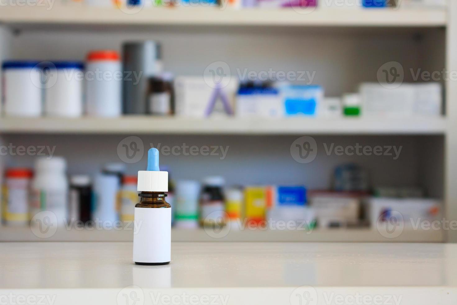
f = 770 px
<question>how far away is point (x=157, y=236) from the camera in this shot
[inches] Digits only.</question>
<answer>21.6</answer>
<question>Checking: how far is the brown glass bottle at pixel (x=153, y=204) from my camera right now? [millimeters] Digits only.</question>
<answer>555</answer>
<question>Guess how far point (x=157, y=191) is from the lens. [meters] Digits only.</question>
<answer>0.554</answer>
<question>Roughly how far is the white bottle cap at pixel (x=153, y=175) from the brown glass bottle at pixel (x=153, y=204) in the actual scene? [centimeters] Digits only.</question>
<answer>2.1</answer>
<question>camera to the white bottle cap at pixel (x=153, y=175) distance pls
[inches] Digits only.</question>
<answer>21.7</answer>
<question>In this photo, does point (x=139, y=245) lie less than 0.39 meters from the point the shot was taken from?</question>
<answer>No</answer>
